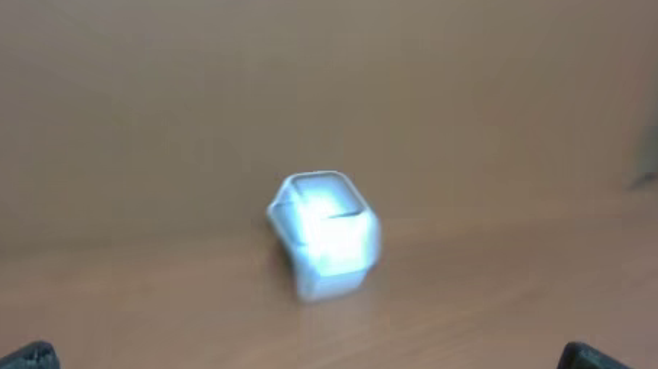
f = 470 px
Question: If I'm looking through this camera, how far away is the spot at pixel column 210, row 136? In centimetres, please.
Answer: Approx. 60.1 cm.

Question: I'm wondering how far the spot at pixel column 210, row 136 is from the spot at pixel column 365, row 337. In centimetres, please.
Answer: Approx. 32.1 cm.

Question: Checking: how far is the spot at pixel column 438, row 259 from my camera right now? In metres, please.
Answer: Approx. 0.600 m.

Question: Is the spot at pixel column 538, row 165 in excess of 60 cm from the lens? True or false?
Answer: True.

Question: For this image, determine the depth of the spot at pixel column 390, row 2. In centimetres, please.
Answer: Approx. 64.3 cm.

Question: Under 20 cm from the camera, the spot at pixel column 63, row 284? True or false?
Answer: False.

